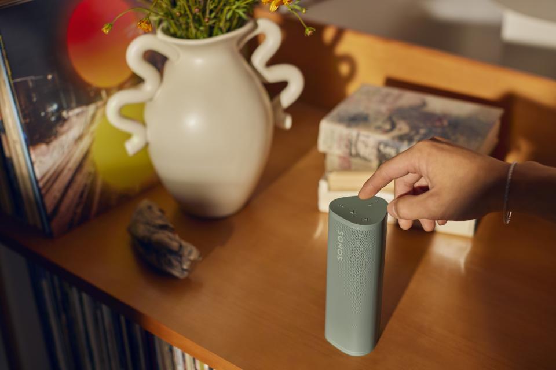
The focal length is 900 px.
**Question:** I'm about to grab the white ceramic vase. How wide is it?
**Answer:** 22.0 centimeters

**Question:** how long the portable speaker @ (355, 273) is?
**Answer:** 16.4 centimeters

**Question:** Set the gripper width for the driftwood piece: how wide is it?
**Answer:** 5.1 centimeters

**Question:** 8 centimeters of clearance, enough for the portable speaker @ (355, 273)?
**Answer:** Yes

